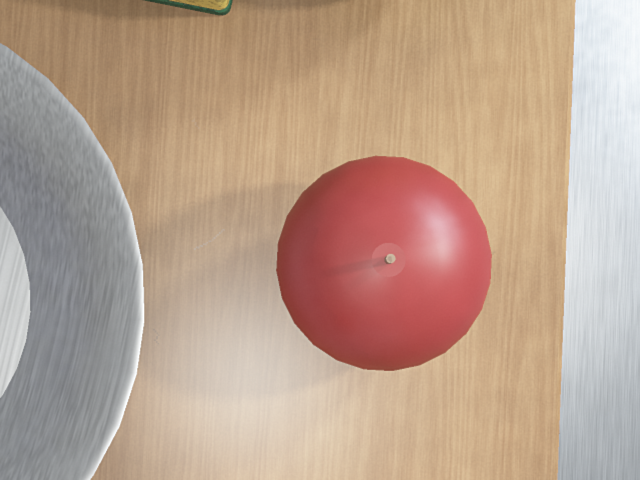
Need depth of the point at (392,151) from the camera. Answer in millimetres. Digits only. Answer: 333
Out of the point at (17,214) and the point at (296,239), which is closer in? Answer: point at (296,239)
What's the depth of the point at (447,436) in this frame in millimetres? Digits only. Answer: 327
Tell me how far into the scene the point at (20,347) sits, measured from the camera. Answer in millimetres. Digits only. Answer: 327
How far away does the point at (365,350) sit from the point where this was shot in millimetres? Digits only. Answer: 279
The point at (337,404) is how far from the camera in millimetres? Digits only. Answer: 328
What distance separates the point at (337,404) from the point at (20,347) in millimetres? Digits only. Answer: 110
